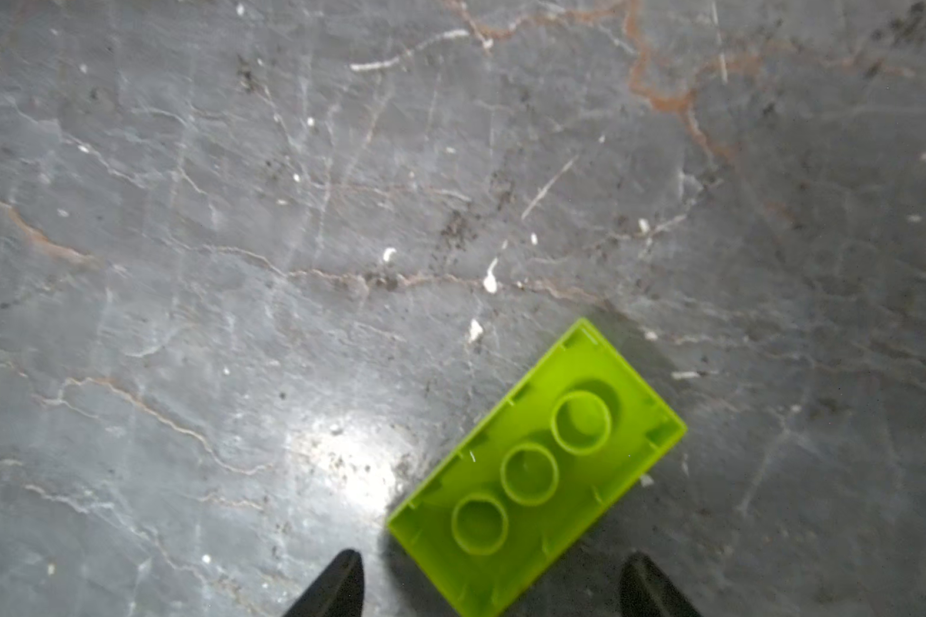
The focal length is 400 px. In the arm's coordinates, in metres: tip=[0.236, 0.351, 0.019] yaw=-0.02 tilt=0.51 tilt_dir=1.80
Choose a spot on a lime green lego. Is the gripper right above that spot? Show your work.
Lime green lego: at (583, 426)
Where the gripper would land: (490, 568)
Error right in the picture ≈ 0.021 m
Error up in the picture ≈ 0.032 m
Picture right, in the arm's axes = (cos(yaw), sin(yaw)) = (cos(-0.02), sin(-0.02)) = (1.000, -0.020)
Picture up, in the arm's axes = (-sin(yaw), cos(yaw)) = (0.020, 1.000)
Move = error right * picture right + error up * picture up = 0.021 * (1.000, -0.020) + 0.032 * (0.020, 1.000) = (0.022, 0.032) m
Goal = tip + move = (0.236, 0.351) + (0.022, 0.032) = (0.258, 0.383) m
Distance to move = sqrt(0.022^2 + 0.032^2) = 0.039 m
Lined up (within 0.02 m)? 0.039 >= 0.02, so no
